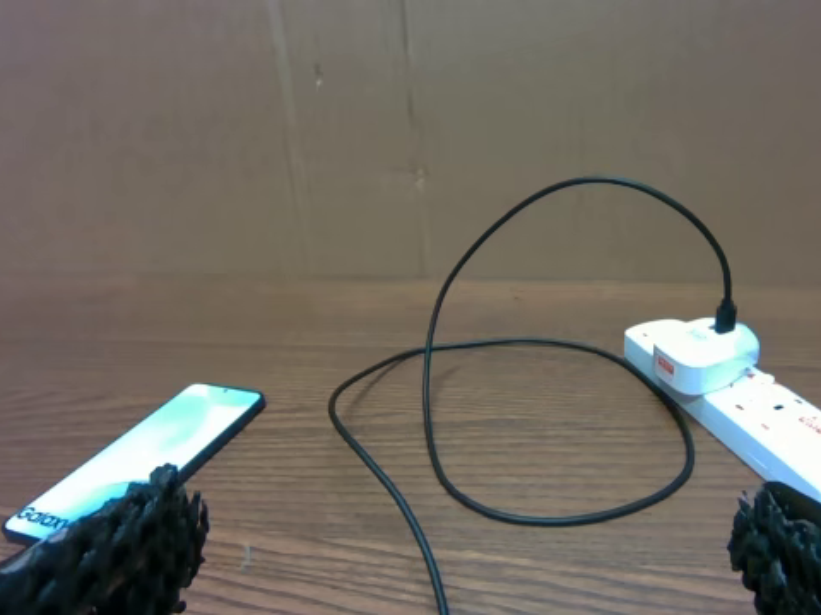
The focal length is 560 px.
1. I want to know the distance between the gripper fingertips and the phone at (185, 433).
Around 377 millimetres.
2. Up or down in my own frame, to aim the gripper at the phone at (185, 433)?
Down.
